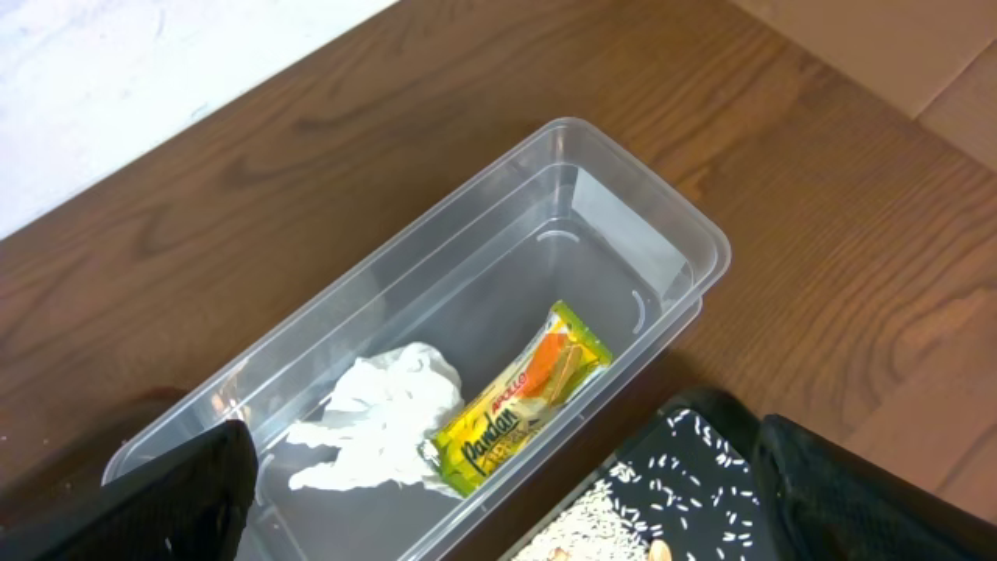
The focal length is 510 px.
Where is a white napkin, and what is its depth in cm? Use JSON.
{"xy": [382, 412], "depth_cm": 31.6}
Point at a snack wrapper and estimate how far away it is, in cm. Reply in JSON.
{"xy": [514, 404], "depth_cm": 32.1}
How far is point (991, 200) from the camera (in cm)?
37.7
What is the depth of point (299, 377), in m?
0.31
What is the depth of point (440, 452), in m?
0.30
